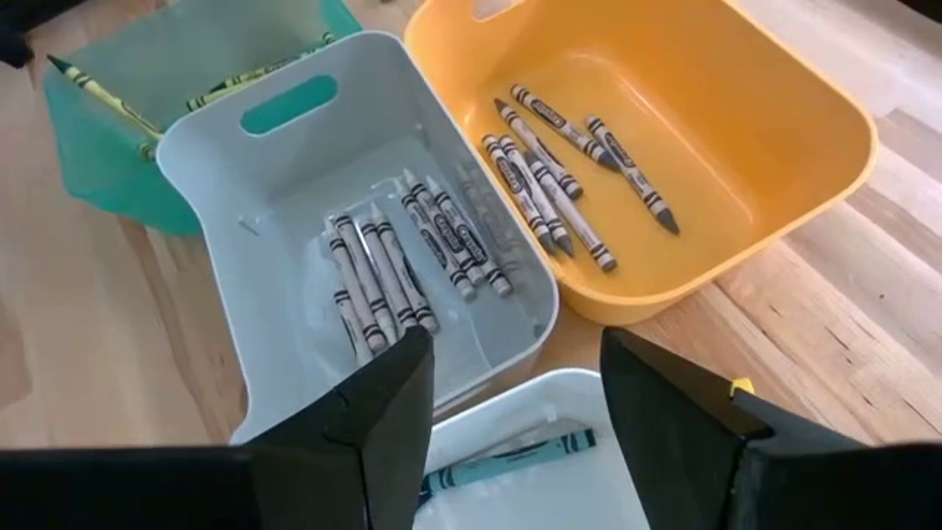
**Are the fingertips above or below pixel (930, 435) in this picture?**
Above.

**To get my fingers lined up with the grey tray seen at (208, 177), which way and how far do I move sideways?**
Left 16.1 centimeters.

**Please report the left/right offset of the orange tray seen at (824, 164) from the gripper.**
Right 14.0 centimeters.

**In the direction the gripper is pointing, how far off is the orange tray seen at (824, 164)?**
Roughly 11.5 centimeters.

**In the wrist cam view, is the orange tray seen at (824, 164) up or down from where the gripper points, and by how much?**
Up 2.4 centimeters.

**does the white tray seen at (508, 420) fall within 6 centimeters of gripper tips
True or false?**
False.

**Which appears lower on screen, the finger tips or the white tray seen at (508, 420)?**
The white tray seen at (508, 420).

